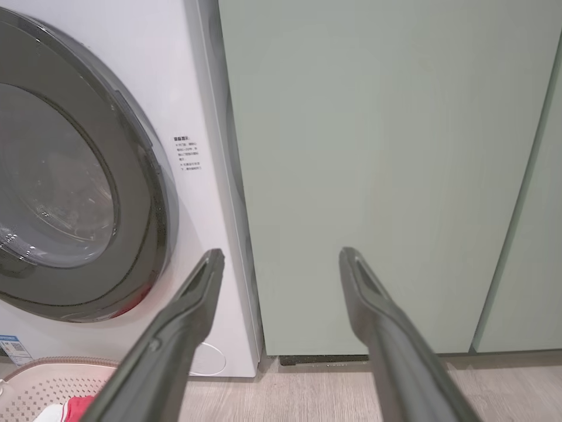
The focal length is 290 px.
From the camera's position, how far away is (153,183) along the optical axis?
1.324ft

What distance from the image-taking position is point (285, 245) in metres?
0.486

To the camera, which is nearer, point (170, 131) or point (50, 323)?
point (170, 131)

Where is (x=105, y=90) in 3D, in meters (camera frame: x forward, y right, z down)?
(0.354, -0.213, -0.146)

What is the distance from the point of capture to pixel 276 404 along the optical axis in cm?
58.4

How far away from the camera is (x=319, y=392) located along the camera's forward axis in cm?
60.3

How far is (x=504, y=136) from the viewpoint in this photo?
40.2 cm

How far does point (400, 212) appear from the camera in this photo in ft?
1.487

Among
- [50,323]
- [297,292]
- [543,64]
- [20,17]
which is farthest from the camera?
[50,323]

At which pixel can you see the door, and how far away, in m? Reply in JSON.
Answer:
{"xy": [34, 181], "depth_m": 0.495}

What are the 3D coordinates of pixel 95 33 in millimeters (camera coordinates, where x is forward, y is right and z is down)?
(370, -234, -225)

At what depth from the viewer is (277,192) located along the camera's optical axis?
451 mm

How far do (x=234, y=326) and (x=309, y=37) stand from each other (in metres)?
0.495

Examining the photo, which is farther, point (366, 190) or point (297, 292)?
point (297, 292)

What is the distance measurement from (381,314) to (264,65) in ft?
1.247

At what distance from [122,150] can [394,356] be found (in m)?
0.424

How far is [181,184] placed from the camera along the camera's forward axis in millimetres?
439

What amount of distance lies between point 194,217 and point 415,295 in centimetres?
41.7
